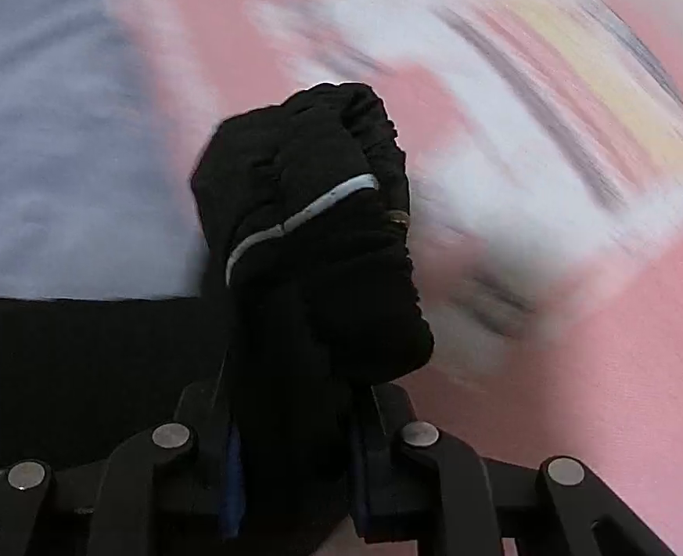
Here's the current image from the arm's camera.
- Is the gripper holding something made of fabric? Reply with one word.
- Yes
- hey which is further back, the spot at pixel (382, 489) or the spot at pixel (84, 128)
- the spot at pixel (84, 128)
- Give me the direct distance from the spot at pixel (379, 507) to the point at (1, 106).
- 503 mm
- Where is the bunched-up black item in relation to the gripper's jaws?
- The black item is between the gripper's jaws.
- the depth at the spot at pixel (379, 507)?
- 72 mm
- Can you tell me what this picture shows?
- A black gripper holds a bunched-up black fabric item with a thin pale stripe above a pink, white and grey-blue patterned cloth surface.
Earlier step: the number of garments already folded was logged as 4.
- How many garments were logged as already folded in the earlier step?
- 4 garments
